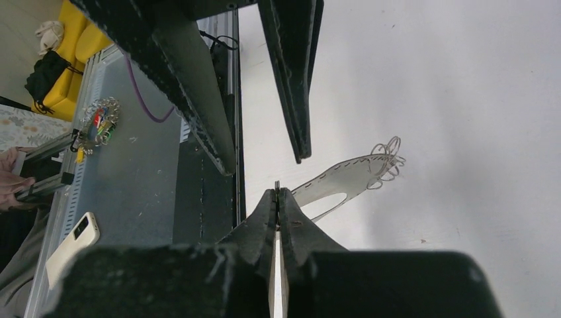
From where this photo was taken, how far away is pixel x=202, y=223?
47.2cm
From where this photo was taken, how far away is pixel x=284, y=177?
42.4cm
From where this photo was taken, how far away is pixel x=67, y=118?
214.2cm
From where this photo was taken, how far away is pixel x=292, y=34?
9.4cm
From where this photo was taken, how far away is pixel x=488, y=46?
34.5cm
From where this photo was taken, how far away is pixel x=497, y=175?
30.0cm
